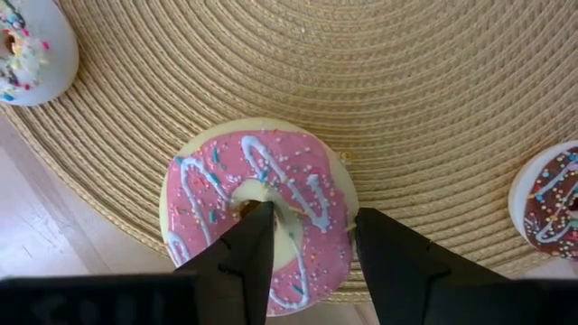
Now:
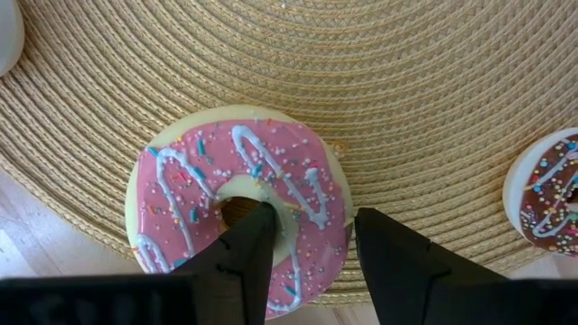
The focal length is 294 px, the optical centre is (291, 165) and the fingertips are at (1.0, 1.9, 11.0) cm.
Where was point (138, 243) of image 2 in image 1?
[169, 239]
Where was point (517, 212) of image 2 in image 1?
[522, 219]
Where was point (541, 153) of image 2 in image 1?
[543, 164]
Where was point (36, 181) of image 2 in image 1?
[85, 187]
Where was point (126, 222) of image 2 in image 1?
[160, 223]
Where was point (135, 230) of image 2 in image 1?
[166, 229]
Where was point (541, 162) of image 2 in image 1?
[543, 172]
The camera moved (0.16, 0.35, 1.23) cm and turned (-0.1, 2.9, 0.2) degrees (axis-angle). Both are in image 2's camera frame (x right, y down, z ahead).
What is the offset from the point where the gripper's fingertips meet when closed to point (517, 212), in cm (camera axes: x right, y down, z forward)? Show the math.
Match in image 1: (522, 219)
Lens distortion: small
Without the rotation = (522, 219) rotated by (0.1, -2.9, -0.2) degrees = (499, 216)
Shift in x = 499 - 517 = -18 px
Pixels from centre = 499 - 291 = 208 px
Depth = (focal length * move right - pixels from centre * move ahead) / shift = (294 * 0.16 - 208 * 1.23) / (-18) = (47.04 - 255.84) / (-18) = -208.8 / (-18) = 11.6 cm
Right of the camera ≈ 9.1 cm
Down from the camera ≈ 1.9 cm
From the fingertips = (right, down, depth) - fingertips = (9.1, 1.9, 11.6) - (1.0, 1.9, 11.0) = (8.1, 0.0, 0.6) cm
Would the fingertips close on that exact spot? no
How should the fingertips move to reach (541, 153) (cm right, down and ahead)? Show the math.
Match in image 1: (543, 164)
Lens distortion: small
Without the rotation = (543, 164) rotated by (0.1, -2.9, -0.2) degrees = (518, 163)
Shift in x = 518 - 541 = -23 px
Pixels from centre = 518 - 291 = 227 px
Depth = (focal length * move right - pixels from centre * move ahead) / shift = (294 * 0.16 - 227 * 1.23) / (-23) = (47.04 - 279.21) / (-23) = -232.17 / (-23) = 10.1 cm
Right of the camera = (x - centre x) * depth / focal length = (541 - 291) * 10.1 / 294 = 8.6 cm
Down from the camera = (y - centre y) * depth / focal length = (153 - 165) * 10.1 / 294 = -0.4 cm
From the fingertips = (right, down, depth) - fingertips = (8.6, -0.4, 10.1) - (1.0, 1.9, 11.0) = (7.6, -2.3, -0.9) cm
Would the fingertips close on that exact spot? no
